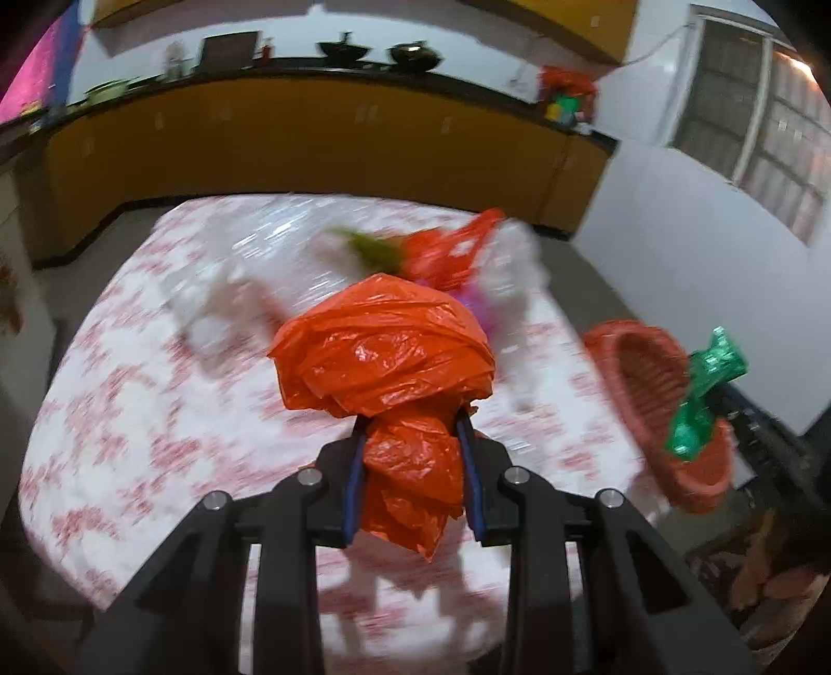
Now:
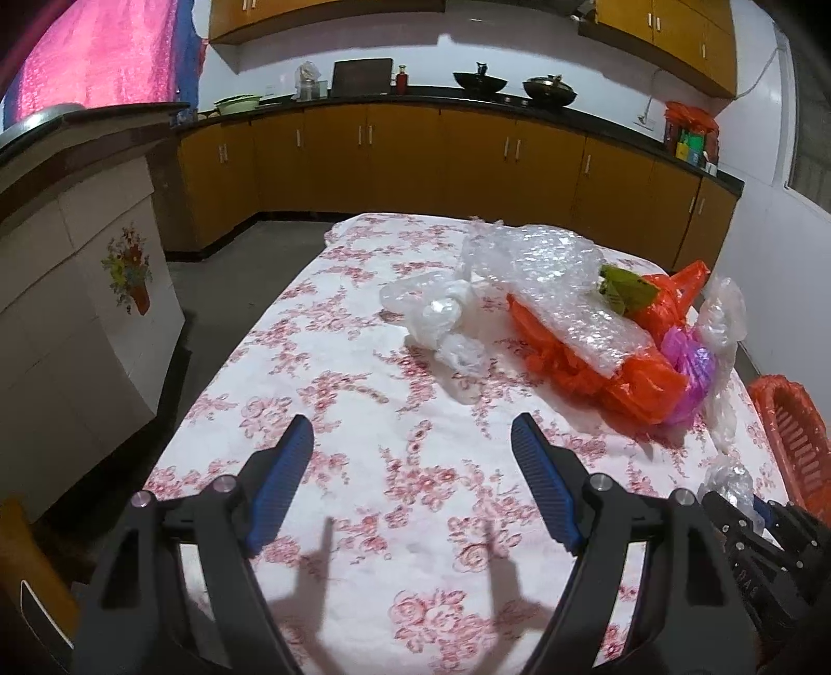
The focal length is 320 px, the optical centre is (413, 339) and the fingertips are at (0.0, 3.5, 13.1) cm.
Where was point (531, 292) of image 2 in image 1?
[253, 267]
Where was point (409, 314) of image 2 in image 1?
[175, 303]
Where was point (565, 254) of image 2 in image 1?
[285, 226]
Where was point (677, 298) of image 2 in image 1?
[452, 252]
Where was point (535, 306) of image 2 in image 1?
[260, 280]
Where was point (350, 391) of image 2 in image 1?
[131, 380]
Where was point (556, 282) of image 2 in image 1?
[278, 255]
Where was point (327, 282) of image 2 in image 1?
[133, 280]
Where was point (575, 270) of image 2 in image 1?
[297, 240]
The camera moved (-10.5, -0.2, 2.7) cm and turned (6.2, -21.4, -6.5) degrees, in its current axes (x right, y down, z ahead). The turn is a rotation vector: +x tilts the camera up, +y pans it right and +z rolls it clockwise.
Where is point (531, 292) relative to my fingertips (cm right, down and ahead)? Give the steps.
Same point in image 1: (253, 267)
Lens distortion: too large to triangulate
Depth by eye ≈ 20.2 cm
Right of the camera ≈ 7.8 cm
Down from the camera ≈ -3.1 cm
Offset = (right, down, depth) - fingertips = (7.8, -3.1, 20.2) - (0.0, 3.5, 13.1) = (7.8, -6.6, 7.1) cm
Between the fingers? no
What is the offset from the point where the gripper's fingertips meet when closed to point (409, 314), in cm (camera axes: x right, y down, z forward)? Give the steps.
Same point in image 1: (175, 303)
Lens distortion: too large to triangulate
Depth by eye ≈ 24.6 cm
Right of the camera = (x - centre x) · depth / focal length = (409 - 413) · 24.6 / 320 = -0.3 cm
Down from the camera = (y - centre y) · depth / focal length = (314 - 339) · 24.6 / 320 = -1.9 cm
Offset = (right, down, depth) - fingertips = (-0.3, -1.9, 24.6) - (0.0, 3.5, 13.1) = (-0.3, -5.4, 11.5) cm
Between the fingers? no
